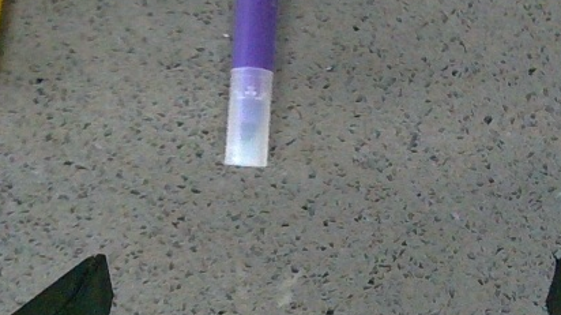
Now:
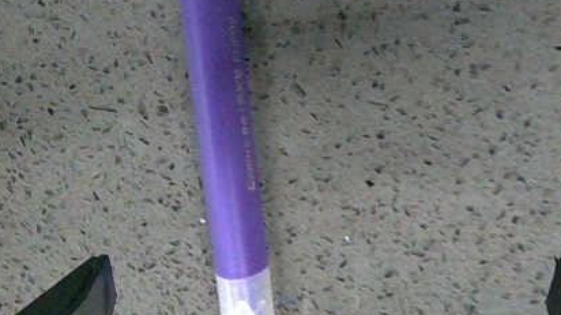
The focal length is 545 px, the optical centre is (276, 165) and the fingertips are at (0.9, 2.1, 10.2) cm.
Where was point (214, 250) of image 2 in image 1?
[233, 50]
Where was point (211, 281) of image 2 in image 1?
[223, 83]
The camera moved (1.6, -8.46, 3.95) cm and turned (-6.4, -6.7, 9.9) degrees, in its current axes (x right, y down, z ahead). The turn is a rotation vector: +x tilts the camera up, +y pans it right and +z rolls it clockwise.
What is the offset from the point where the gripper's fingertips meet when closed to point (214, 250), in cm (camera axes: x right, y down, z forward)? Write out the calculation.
Same point in image 1: (233, 50)
Lens distortion: small
With the camera's turn undone = (233, 50) rotated by (6.4, 6.7, -9.9) degrees = (271, -11)
Shift in y = -11 − 250 = -261 px
Pixels from centre = -11 − 165 = -176 px
Depth = (focal length × move down − pixels from centre × move ahead) / shift = (545 × (-8.46) − (-176) × 3.95) / (-261) = (-4610.7 − (-695.2)) / (-261) = -3915.5 / (-261) = 15.0 cm
Right of the camera = (x − centre x) × depth / focal length = (214 − 276) × 15.0 / 545 = -1.7 cm
Down from the camera = (y − centre y) × depth / focal length = (250 − 165) × 15.0 / 545 = 2.3 cm
From the fingertips = (right, down, depth) − fingertips = (-1.7, 2.3, 15.0) − (0.9, 2.1, 10.2) = (-2.6, 0.2, 4.8) cm
Between the fingers? no
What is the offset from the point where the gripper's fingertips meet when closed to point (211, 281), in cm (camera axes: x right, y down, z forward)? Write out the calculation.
Same point in image 1: (223, 83)
Lens distortion: small
With the camera's turn undone = (223, 83) rotated by (6.4, 6.7, -9.9) degrees = (267, 25)
Shift in y = 25 − 281 = -256 px
Pixels from centre = 25 − 165 = -140 px
Depth = (focal length × move down − pixels from centre × move ahead) / shift = (545 × (-8.46) − (-140) × 3.95) / (-256) = (-4610.7 − (-553)) / (-256) = -4057.7 / (-256) = 15.9 cm
Right of the camera = (x − centre x) × depth / focal length = (211 − 276) × 15.9 / 545 = -1.9 cm
Down from the camera = (y − centre y) × depth / focal length = (281 − 165) × 15.9 / 545 = 3.4 cm
From the fingertips = (right, down, depth) − fingertips = (-1.9, 3.4, 15.9) − (0.9, 2.1, 10.2) = (-2.8, 1.3, 5.7) cm
Between the fingers? no
